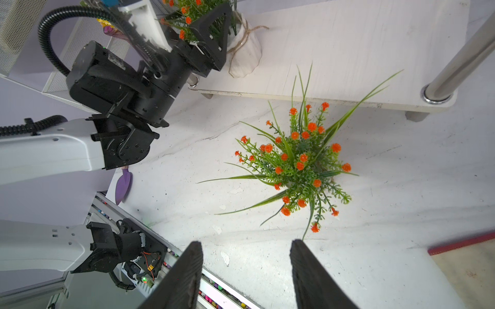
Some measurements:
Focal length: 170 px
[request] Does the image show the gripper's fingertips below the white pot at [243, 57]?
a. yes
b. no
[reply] a.
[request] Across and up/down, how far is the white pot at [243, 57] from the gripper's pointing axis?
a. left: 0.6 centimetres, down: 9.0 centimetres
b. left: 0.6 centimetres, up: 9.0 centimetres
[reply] b.
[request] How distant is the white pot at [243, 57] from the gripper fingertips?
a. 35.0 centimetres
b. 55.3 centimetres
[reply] a.
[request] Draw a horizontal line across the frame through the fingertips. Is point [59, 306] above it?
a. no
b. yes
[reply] a.
